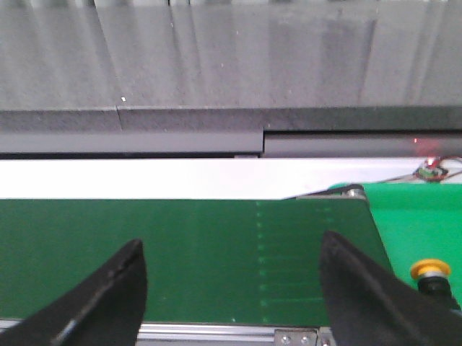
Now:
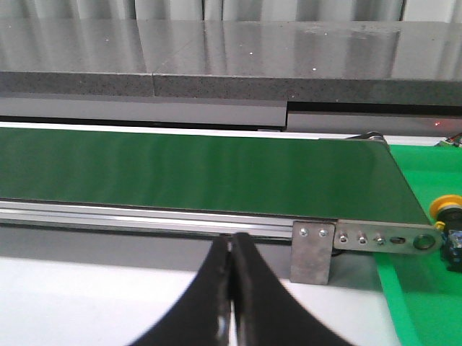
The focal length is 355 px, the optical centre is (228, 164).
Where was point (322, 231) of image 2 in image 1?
[304, 338]
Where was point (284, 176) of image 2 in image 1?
[263, 261]
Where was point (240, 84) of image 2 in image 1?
[212, 116]
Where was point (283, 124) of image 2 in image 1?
[260, 149]
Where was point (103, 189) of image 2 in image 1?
hidden
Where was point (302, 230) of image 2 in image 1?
[284, 338]
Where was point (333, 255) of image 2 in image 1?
hidden
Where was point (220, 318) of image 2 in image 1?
on the gripper
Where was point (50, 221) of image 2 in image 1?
hidden
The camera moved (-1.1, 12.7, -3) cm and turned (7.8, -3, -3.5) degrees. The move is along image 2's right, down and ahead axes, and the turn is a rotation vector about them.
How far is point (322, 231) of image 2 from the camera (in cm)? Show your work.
Match in image 1: (304, 338)
Lens distortion: small
With the camera's turn undone = (304, 338) rotated by (-7.8, 3, 3.5) degrees = (317, 411)
Disparity in y = 411 - 231 = 180 px
Pixels from centre = 411 - 164 = 247 px
Depth = (focal length * move down - pixels from centre * move ahead) / disparity = (355 * 12.7 - 247 * (-3)) / 180 = (4508.5 - (-741)) / 180 = 5249.5 / 180 = 29.2 cm
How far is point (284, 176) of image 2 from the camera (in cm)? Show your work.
Match in image 1: (263, 261)
Lens distortion: small
With the camera's turn undone = (263, 261) rotated by (-7.8, 3, 3.5) degrees = (276, 319)
Disparity in y = 319 - 176 = 143 px
Pixels from centre = 319 - 164 = 155 px
Depth = (focal length * move down - pixels from centre * move ahead) / disparity = (355 * 12.7 - 155 * (-3)) / 143 = (4508.5 - (-465)) / 143 = 4973.5 / 143 = 34.8 cm
